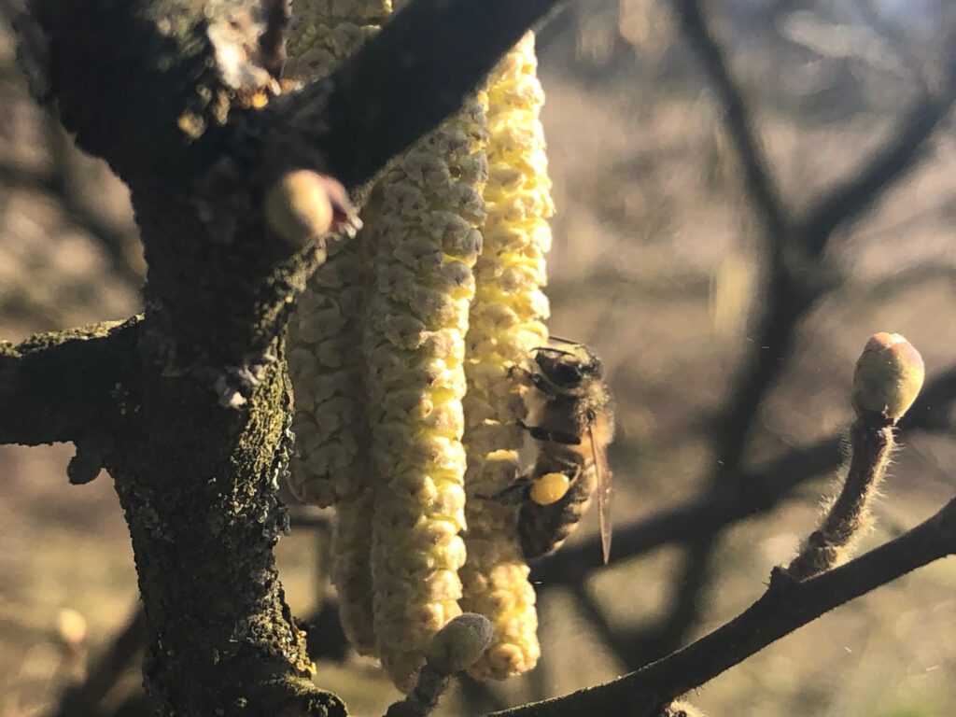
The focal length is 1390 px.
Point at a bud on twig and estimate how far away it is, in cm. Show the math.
Position in the image: (867, 450)
Edge pixels: (811, 576), (902, 337)
Size in pixels = sqrt((902 - 811)^2 + (576 - 337)^2) = 256 px
Actual size ≈ 1.7 cm
Depth = focal length * actual size / size in pixels = 1390 * 1.7 / 256 = 9.2 cm
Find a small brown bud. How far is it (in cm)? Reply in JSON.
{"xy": [306, 206], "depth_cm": 7.5}
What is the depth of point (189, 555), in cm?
9.2
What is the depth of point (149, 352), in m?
0.09
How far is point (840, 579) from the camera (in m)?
0.09
